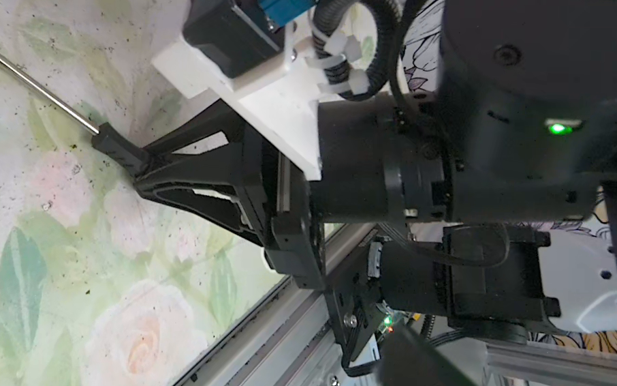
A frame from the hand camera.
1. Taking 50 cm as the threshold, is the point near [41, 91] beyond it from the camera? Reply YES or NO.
NO
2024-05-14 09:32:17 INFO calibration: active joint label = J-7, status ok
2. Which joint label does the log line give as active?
The log line gives the active joint label as J-7.
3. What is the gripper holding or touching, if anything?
There is a thin silver metal rod at the tips of its black fingers.
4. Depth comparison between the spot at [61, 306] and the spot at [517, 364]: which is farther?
spot at [517, 364]
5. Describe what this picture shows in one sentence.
A black robot arm with a gripper reaches over a floral-patterned surface, with another black and white robotic part and metal rails beside it.
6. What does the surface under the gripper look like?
It is a pale surface with a pattern of pink flowers and green leaves, scattered with small dark specks.
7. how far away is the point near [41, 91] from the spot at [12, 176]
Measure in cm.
4.6
